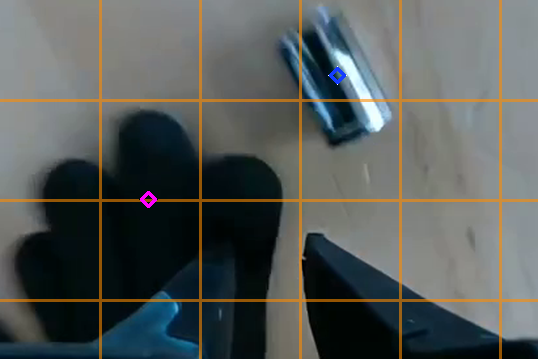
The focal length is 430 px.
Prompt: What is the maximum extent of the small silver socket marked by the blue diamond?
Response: approximately 2.8 cm

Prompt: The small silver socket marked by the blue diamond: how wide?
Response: approximately 1.7 cm

